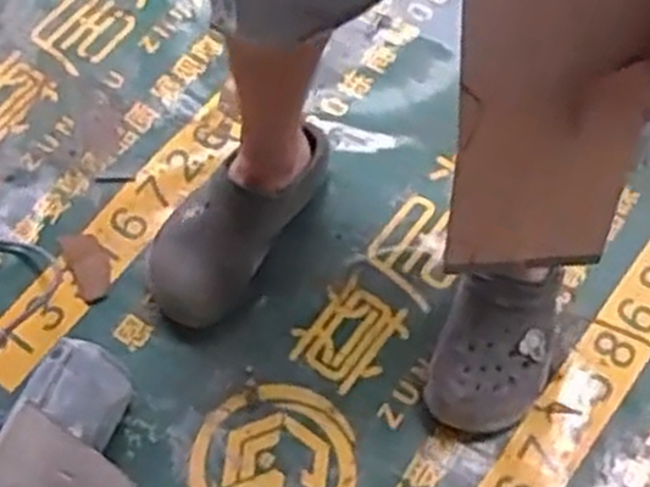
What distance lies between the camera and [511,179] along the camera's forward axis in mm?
532

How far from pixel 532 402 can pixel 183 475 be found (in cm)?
34.7

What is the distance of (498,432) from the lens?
0.926 m

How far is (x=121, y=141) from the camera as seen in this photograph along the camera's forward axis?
1.070 meters

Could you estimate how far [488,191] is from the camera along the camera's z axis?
53.6 cm

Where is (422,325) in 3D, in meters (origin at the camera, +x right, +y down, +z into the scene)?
(0.098, 0.088, 0.983)

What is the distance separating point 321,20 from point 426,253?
339 millimetres

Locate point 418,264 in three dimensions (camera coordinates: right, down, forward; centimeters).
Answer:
(9.6, 2.6, 101.4)

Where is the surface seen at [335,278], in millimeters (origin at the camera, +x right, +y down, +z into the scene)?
(8, 40, 1003)

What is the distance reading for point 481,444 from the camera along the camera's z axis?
3.024 ft

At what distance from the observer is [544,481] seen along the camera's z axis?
91.4 centimetres

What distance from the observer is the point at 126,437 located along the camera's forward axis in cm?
90.4

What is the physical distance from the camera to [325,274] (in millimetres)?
1004

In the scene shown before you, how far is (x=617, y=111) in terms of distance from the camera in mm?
500
